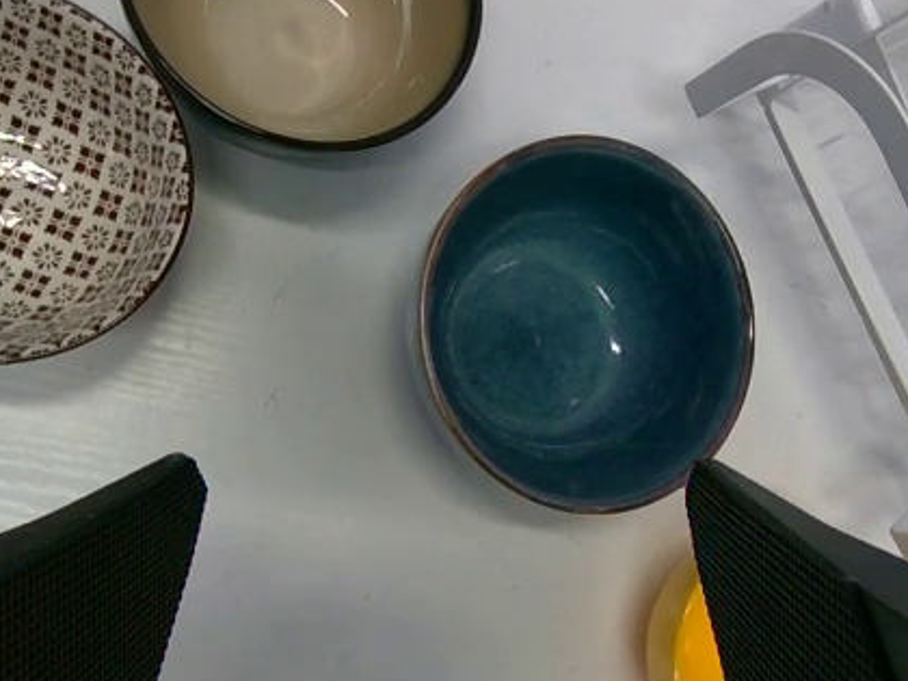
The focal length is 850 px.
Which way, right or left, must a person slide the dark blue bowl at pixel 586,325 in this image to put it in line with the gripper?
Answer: Left
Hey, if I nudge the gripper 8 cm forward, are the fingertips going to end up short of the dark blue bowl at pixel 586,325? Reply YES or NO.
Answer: YES
